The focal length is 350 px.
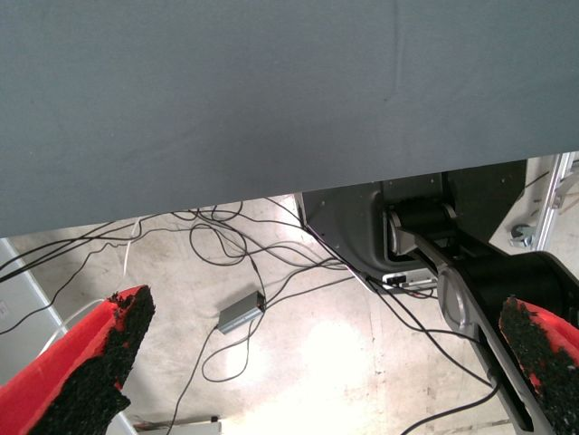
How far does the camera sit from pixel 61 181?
0.951 feet

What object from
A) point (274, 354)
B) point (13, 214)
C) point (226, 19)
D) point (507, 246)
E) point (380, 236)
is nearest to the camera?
point (226, 19)

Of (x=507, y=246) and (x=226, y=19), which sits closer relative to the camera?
(x=226, y=19)

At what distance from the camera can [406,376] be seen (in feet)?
5.393

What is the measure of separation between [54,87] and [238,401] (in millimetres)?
1721

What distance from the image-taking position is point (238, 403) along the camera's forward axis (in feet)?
5.541

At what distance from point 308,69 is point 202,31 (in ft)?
0.259

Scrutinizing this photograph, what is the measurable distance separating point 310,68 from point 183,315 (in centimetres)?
133.0

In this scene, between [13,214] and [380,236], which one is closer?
[13,214]

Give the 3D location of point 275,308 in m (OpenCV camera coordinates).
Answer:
(-0.079, 0.341, 1.399)

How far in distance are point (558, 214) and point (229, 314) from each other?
1.271 m

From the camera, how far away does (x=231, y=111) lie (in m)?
0.271

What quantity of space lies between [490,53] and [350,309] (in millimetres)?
1253

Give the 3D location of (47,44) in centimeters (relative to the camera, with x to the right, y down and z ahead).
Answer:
(-17.1, -12.2, 24.1)

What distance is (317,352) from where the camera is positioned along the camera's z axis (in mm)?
1528

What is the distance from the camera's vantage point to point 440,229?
35.20 inches

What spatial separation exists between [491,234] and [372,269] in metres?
0.357

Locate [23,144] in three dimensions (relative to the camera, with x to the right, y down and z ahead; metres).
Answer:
(-0.213, -0.061, 0.273)

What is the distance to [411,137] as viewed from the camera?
289 mm

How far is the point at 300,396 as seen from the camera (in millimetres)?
1678

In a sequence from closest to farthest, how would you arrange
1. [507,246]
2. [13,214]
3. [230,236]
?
[13,214], [230,236], [507,246]

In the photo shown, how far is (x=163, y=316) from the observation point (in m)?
1.406
